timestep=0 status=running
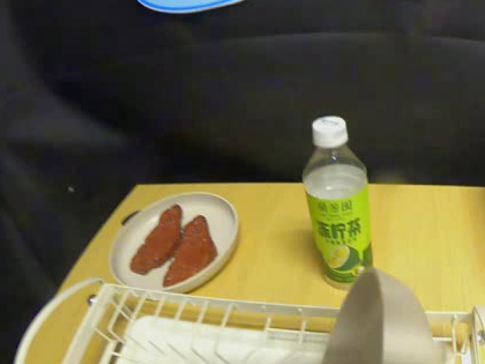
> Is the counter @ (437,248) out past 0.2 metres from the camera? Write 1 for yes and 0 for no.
1
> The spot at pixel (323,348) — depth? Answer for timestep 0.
0.321 metres
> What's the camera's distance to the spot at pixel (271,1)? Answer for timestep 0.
0.489 metres
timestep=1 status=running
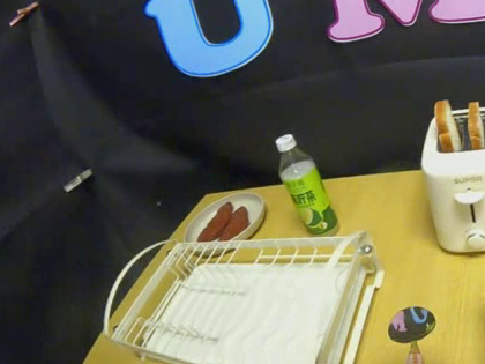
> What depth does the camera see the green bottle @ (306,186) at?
0.597 metres
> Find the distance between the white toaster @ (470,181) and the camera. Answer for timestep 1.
0.390 metres
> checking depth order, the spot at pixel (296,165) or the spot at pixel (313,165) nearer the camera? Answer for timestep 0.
The spot at pixel (313,165)
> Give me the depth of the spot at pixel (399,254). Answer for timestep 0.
0.411 metres
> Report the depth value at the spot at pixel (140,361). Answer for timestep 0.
0.375 metres
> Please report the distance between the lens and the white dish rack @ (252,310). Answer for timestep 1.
0.548 metres
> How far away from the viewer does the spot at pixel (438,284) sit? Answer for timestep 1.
0.427 metres
